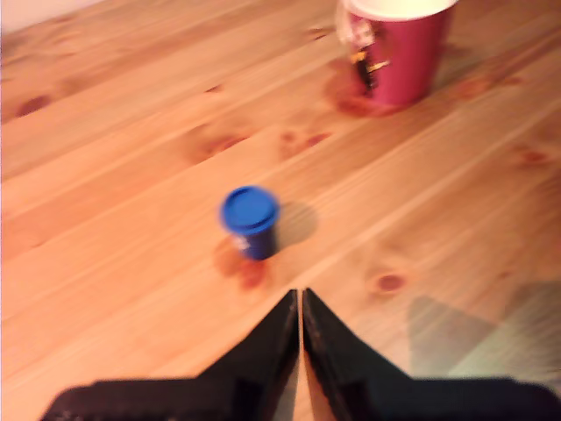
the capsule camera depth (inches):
9
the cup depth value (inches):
12
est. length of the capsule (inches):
2
